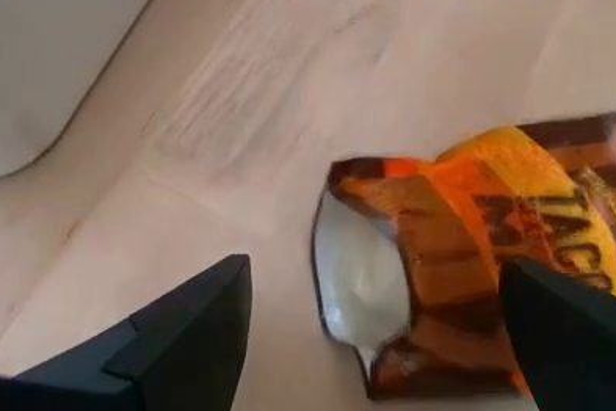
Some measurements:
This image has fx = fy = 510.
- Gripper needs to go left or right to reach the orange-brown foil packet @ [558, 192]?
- Right.
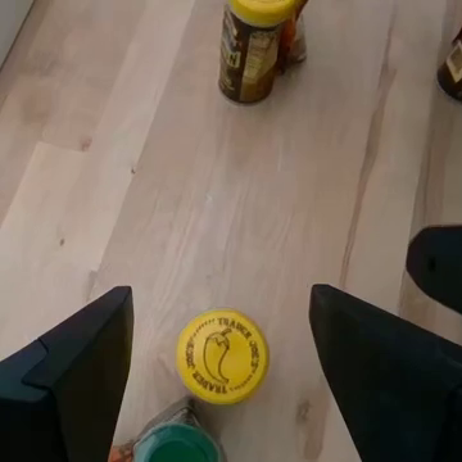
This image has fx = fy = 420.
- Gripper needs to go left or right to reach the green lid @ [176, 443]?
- Left.
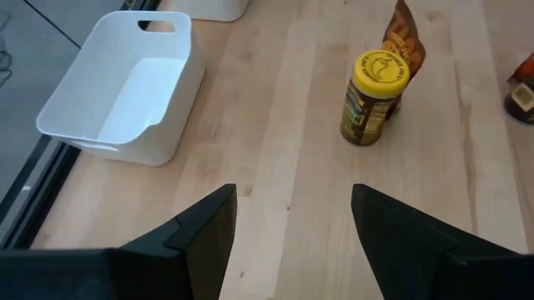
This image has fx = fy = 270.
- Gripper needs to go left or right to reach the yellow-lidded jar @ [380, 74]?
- Right.
